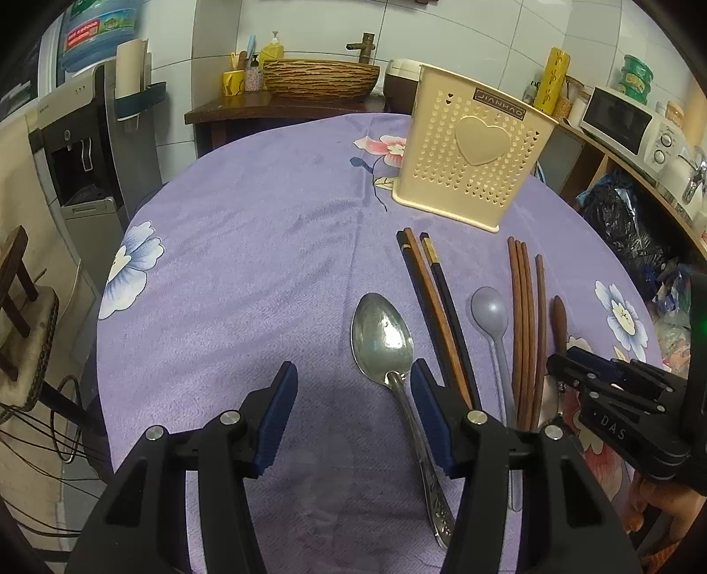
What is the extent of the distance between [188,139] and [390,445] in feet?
3.231

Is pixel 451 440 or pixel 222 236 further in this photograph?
pixel 222 236

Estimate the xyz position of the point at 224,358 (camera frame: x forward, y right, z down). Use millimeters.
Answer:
(142, -75, 36)

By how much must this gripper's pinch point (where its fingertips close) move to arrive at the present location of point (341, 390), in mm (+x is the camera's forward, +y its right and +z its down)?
(13, -7, 17)

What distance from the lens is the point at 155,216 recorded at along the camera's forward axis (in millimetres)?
212

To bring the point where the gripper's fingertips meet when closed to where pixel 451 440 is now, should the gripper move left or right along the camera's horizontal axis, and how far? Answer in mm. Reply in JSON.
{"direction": "right", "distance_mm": 29}

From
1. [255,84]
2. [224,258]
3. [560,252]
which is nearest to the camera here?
[224,258]

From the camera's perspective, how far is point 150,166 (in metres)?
0.652

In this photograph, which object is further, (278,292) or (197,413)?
(278,292)

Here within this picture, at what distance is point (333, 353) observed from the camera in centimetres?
15.7

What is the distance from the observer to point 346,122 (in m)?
0.439

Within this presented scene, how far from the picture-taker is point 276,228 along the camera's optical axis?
0.719ft

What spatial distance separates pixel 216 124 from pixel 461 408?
0.892 m

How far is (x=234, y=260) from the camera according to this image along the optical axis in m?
0.191

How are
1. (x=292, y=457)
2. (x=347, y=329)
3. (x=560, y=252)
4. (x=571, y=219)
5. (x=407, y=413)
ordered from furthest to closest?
(x=571, y=219) > (x=560, y=252) > (x=347, y=329) > (x=407, y=413) > (x=292, y=457)

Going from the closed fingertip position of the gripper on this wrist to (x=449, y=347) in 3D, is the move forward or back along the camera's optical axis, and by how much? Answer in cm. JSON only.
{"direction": "forward", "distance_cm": 3.7}

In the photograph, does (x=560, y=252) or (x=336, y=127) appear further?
(x=336, y=127)

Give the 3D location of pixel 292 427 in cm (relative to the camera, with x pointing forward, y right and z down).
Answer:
(12.6, -3.2, 6.7)

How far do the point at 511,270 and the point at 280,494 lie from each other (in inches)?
10.45

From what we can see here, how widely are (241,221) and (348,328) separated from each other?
0.139 meters

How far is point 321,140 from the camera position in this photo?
0.373 metres

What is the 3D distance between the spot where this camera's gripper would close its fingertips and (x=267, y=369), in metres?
0.050

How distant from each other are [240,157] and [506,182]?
328 mm

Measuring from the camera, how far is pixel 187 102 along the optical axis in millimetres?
562

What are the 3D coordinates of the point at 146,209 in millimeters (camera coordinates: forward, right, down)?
(219, -226, -95)

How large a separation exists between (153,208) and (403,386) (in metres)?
0.292

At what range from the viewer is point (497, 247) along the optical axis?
262mm
